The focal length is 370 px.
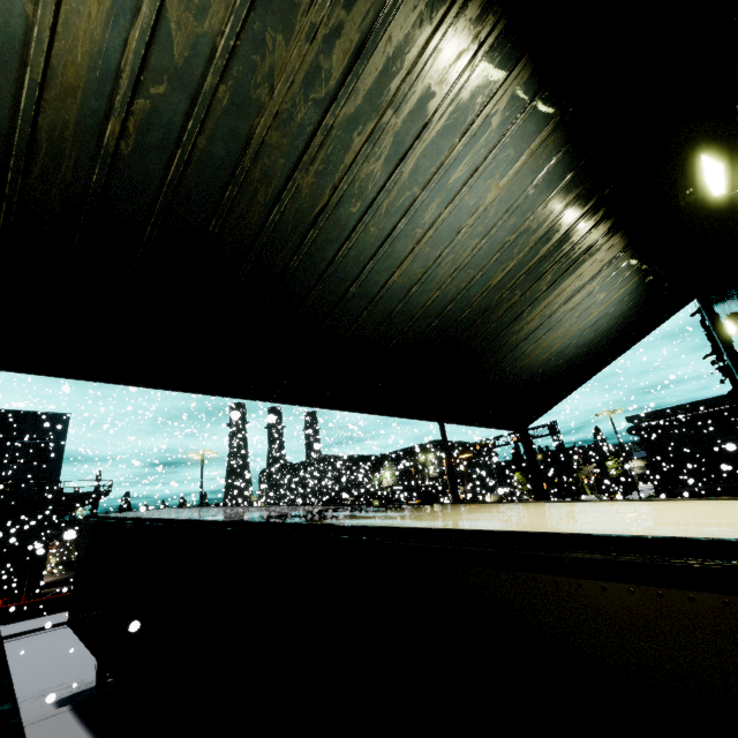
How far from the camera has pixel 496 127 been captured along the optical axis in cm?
415

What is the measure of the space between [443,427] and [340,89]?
1358 centimetres

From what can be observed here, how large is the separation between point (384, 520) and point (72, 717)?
9964 millimetres

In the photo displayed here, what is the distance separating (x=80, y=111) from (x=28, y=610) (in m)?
31.1

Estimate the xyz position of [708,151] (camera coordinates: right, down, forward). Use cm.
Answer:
(263, -168, 286)

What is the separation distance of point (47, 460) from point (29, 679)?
24973mm

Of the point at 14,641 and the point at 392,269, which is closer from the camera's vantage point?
the point at 392,269

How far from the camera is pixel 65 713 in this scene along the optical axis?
27.3ft

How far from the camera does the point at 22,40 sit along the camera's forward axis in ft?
7.86

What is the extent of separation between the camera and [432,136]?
3941mm

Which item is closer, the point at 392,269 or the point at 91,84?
the point at 91,84

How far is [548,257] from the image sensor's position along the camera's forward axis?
20.6 ft

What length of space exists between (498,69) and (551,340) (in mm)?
6270

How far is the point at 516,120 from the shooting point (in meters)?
4.18

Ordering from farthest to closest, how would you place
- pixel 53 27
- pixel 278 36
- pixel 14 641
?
pixel 14 641 → pixel 278 36 → pixel 53 27

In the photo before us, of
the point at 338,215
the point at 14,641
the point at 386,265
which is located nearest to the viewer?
the point at 338,215

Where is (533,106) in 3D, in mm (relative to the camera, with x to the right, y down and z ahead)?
(1844, -2944, 4141)

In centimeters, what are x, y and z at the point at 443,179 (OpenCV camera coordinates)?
(88, -225, 437)

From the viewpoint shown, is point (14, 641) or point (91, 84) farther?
point (14, 641)

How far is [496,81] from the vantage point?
3.78m

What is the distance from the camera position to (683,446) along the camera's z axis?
4575 cm

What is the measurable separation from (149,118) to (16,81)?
2.55 feet

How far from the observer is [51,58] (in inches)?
98.3
